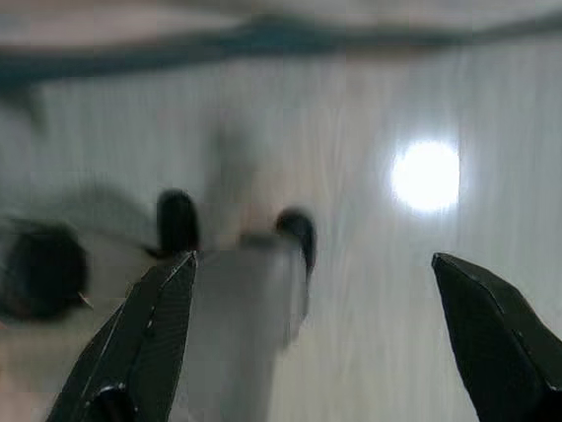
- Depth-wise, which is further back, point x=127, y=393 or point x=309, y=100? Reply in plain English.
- It would be point x=309, y=100.
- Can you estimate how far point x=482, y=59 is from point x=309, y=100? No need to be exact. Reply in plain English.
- ~25 cm
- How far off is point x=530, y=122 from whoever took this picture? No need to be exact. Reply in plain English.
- Point x=530, y=122 sits about 57 cm away.
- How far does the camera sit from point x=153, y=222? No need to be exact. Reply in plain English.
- 67 cm, roughly.
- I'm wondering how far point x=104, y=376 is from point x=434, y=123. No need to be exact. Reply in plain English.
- roughly 60 cm
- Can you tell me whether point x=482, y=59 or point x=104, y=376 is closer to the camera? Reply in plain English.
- Point x=104, y=376 sits closer.
